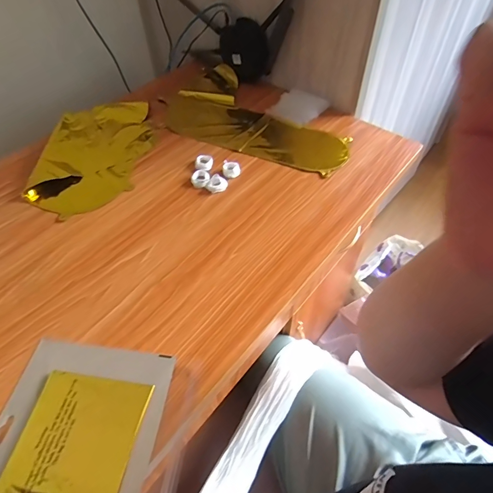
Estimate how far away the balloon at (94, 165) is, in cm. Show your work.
Edge pixels: (121, 102), (61, 220)
Physical size: about 23.1 cm
Apparent size = sqrt((121 - 61)^2 + (220 - 102)^2) = 132 px
Focal length: about 360 px
Distance = focal length * physical size / apparent size = 360 * 23.1 / 132 = 63.0 cm
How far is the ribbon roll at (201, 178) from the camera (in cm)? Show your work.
Edge pixels: (190, 178), (209, 178)
Physical size: about 3.1 cm
Apparent size = 209 - 190 = 19 px
Distance = focal length * physical size / apparent size = 360 * 3.1 / 19 = 58.7 cm
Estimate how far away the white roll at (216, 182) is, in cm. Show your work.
Edge pixels: (222, 176), (211, 193)
Physical size: about 3.2 cm
Apparent size = sqrt((222 - 211)^2 + (193 - 176)^2) = 20 px
Distance = focal length * physical size / apparent size = 360 * 3.2 / 20 = 57.6 cm
